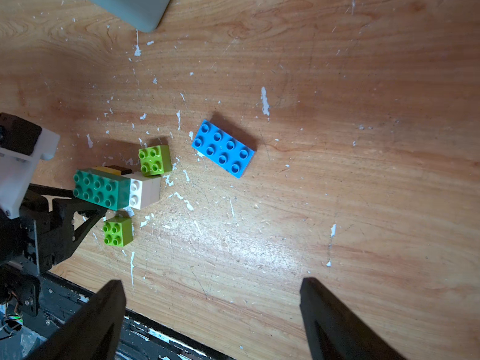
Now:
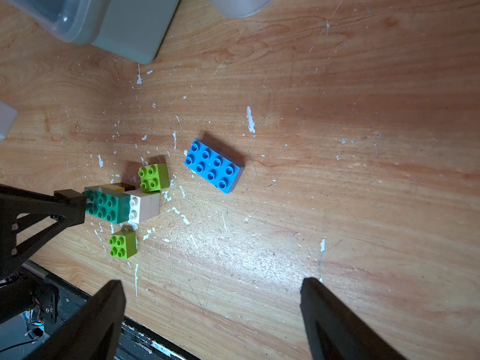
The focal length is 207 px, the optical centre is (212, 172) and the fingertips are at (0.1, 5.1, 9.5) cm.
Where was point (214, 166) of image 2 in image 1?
[226, 149]
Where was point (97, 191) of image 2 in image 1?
[93, 174]
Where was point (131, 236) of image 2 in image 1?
[127, 222]
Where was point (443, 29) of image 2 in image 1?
[468, 18]
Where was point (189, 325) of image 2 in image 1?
[190, 311]
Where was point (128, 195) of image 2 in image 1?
[128, 179]
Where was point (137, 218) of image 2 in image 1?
[138, 204]
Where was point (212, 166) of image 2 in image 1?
[224, 149]
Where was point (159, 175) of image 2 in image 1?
[162, 158]
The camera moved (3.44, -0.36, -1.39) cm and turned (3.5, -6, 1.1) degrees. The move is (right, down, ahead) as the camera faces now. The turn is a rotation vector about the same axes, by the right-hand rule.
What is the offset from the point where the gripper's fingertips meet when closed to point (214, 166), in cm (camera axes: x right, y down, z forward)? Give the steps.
Same point in image 1: (226, 149)
Lens distortion: small
Without the rotation = (226, 149) rotated by (-3.5, 6, -1.1) degrees = (248, 161)
Shift in x = 248 - 214 = 34 px
Pixels from centre = 248 - 212 = 36 px
Depth = (focal length · move right - pixels from centre · move ahead) / shift = (207 · 3.44 - 36 · (-1.39)) / 34 = (712.08 - (-50.04)) / 34 = 762.12 / 34 = 22.4 cm
Right of the camera = (x - centre x) · depth / focal length = (214 - 212) · 22.4 / 207 = 0.2 cm
Down from the camera = (y - centre y) · depth / focal length = (166 - 172) · 22.4 / 207 = -0.6 cm
From the fingertips = (right, down, depth) - fingertips = (0.2, -0.6, 22.4) - (0.1, 5.1, 9.5) = (0.1, -5.7, 12.9) cm
Between the fingers? no
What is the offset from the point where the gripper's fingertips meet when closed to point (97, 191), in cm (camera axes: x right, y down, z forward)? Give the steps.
Same point in image 1: (93, 174)
Lens distortion: small
Without the rotation = (93, 174) rotated by (-3.5, 6, -1.1) degrees = (120, 188)
Shift in x = 120 - 97 = 23 px
Pixels from centre = 120 - 212 = -92 px
Depth = (focal length · move right - pixels from centre · move ahead) / shift = (207 · 3.44 - (-92) · (-1.39)) / 23 = (712.08 - 127.88) / 23 = 584.2 / 23 = 25.4 cm
Right of the camera ≈ -14.0 cm
Down from the camera ≈ 2.2 cm
From the fingertips = (right, down, depth) - fingertips = (-14.0, 2.2, 25.4) - (0.1, 5.1, 9.5) = (-14.1, -2.9, 15.9) cm
Between the fingers? no
